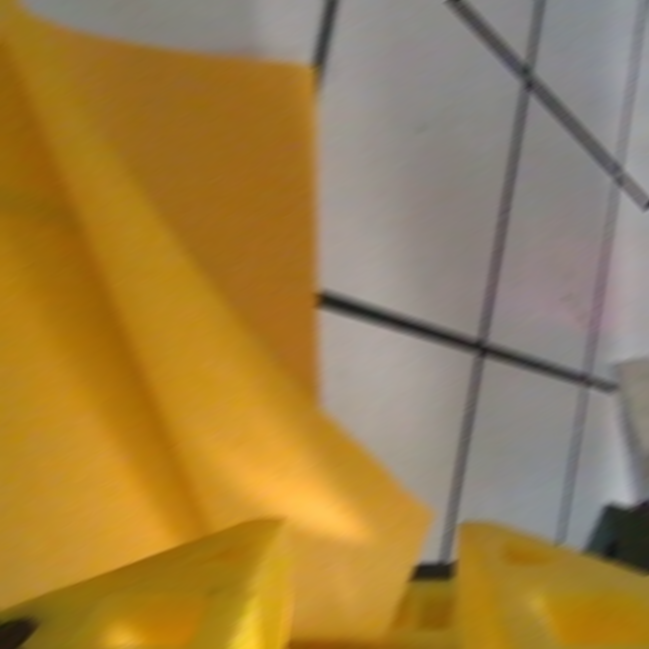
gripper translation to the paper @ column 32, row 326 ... Left: 5.8cm, then up: 2.0cm, then forward: 3.1cm.
